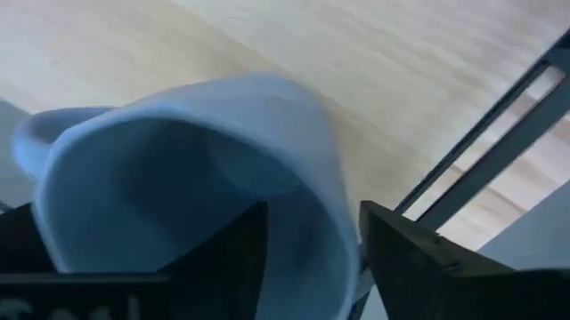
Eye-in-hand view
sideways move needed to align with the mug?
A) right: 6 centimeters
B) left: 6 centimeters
B) left: 6 centimeters
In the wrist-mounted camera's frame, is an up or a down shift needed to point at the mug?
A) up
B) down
A) up
